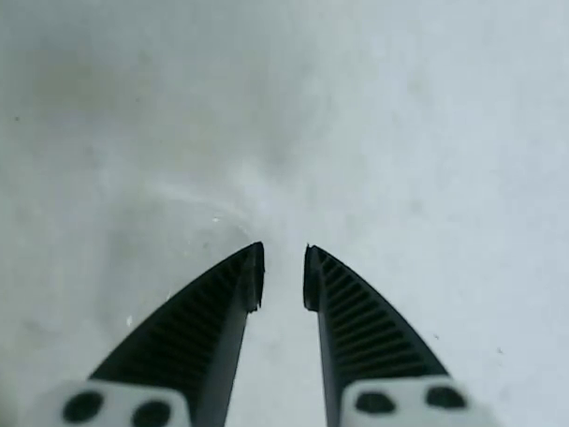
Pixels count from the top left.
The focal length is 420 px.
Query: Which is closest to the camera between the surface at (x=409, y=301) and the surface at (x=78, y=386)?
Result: the surface at (x=78, y=386)
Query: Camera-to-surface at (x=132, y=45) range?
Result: 133 mm
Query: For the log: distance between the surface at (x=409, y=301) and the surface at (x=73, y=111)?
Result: 140 mm
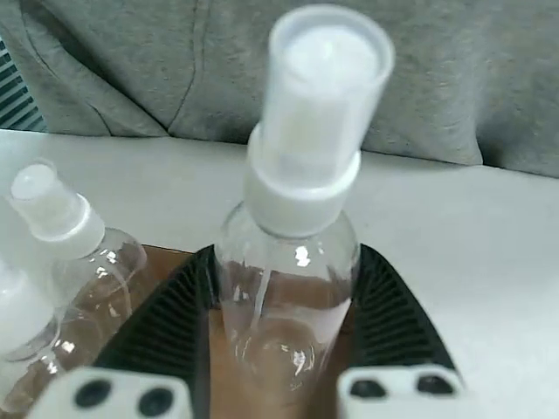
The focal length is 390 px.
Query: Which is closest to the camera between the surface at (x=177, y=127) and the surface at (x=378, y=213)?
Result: the surface at (x=378, y=213)
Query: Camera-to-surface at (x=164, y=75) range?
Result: 328 mm
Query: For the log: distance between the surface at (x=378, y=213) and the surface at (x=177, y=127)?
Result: 220 mm
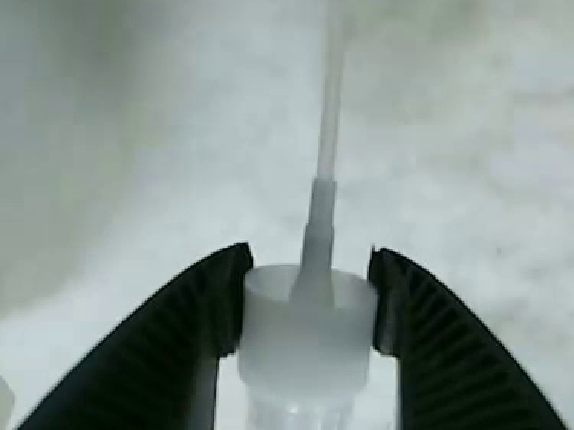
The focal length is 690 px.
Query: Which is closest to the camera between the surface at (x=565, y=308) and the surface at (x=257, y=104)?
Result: the surface at (x=257, y=104)
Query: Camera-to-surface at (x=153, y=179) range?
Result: 189 mm
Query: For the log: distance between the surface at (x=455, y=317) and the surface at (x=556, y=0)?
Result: 107 mm
